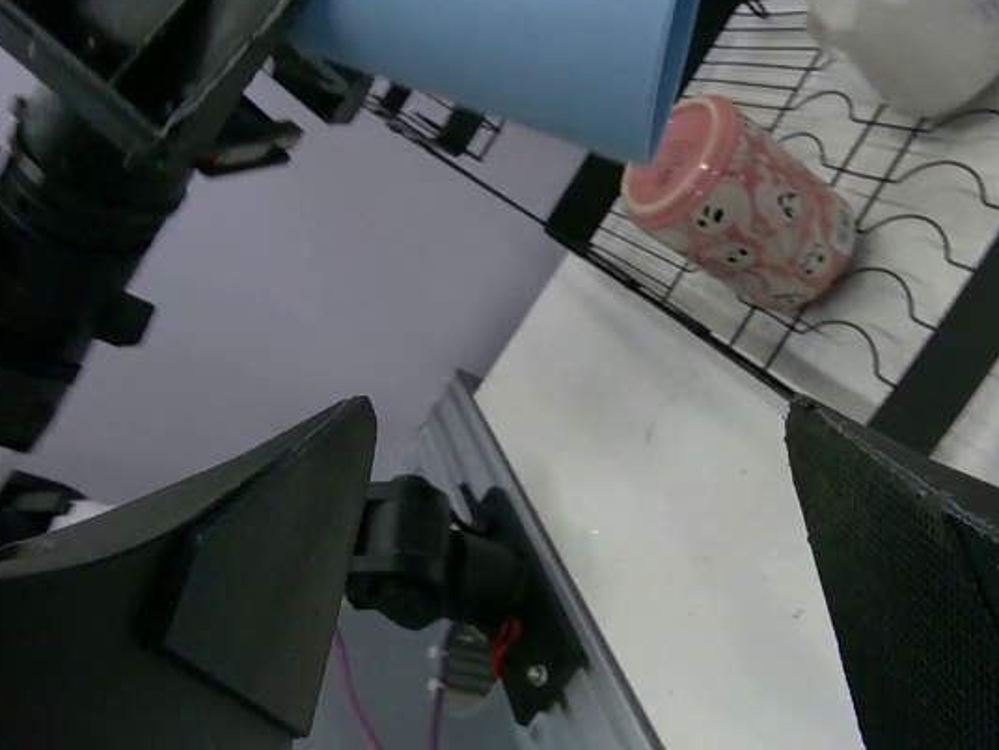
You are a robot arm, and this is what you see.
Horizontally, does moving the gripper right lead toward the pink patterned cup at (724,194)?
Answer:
Yes
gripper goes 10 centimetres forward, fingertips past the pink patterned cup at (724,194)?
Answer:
No
